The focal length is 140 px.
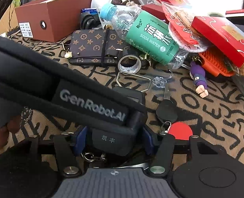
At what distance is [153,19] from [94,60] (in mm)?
118

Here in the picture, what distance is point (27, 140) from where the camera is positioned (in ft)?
0.247

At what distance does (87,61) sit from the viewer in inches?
9.33

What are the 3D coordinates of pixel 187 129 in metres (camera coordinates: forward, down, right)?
(0.156, 0.035, 0.075)

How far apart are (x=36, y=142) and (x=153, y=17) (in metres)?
0.212

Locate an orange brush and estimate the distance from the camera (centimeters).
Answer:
[216, 63], 19.0 centimeters

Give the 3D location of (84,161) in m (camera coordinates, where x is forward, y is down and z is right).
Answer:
(0.133, 0.062, -0.036)

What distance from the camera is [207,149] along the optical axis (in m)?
0.075

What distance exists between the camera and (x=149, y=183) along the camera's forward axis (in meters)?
0.051

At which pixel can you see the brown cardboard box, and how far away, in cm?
[47, 18], 26.1 cm

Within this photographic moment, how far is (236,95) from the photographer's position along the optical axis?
198 millimetres

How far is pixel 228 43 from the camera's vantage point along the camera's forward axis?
0.146 meters

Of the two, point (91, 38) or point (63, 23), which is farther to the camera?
point (63, 23)

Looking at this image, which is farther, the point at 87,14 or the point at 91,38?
the point at 87,14

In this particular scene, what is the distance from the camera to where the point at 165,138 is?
91 millimetres

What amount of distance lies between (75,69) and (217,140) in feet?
0.778

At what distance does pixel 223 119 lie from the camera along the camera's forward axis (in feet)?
0.546

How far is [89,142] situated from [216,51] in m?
0.225

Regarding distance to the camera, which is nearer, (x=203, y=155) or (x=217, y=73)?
(x=203, y=155)
